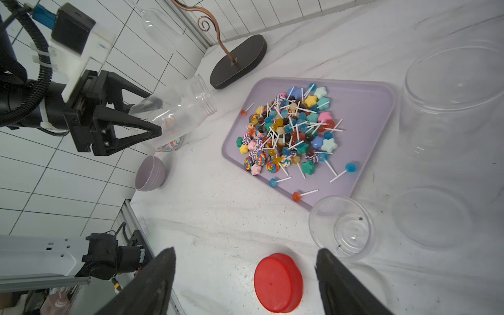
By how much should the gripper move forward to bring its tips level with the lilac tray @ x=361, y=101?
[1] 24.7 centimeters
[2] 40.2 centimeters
1
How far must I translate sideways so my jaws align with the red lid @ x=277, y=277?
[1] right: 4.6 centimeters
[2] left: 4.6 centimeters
1
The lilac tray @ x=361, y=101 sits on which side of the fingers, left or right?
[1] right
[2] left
1
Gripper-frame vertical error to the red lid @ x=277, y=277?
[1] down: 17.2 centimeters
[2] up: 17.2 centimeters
1
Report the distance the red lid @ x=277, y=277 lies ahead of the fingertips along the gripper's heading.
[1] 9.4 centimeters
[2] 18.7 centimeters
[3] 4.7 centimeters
1
